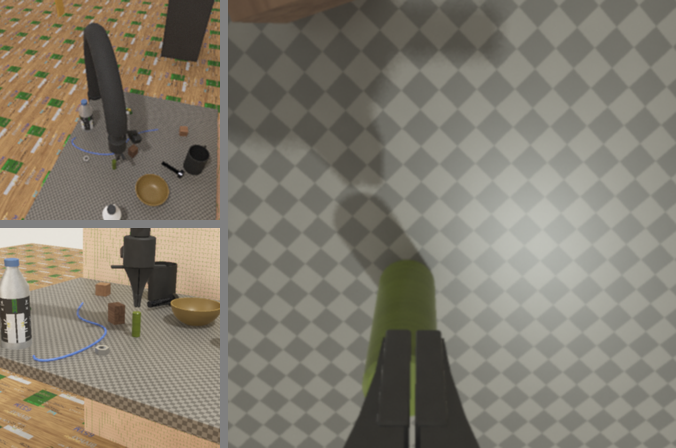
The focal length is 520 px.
Prompt: Give the depth of the cylinder at (401, 310) relative to the camera. No need to be exact.
Response: The camera sees the cylinder at (401, 310) at a depth of 6 in.

Prompt: How far back from the lens is the spot at (525, 393)? No need to be exact.
Response: Along the camera's viewing axis, the spot at (525, 393) is 8 in out.

Prompt: The cylinder at (401, 310) from the spot at (425, 183), distance? No need to be exact.
Response: A straight line from the cylinder at (401, 310) to the spot at (425, 183) would be 2 in long.

Prompt: Quick one: depth of the spot at (298, 393)? No need to be exact.
Response: The photo places the spot at (298, 393) at a depth of 8 in.

Prompt: What is the distance between the camera and the spot at (416, 313)? No need to be exact.
Response: The camera is separated from the spot at (416, 313) by 6 in.

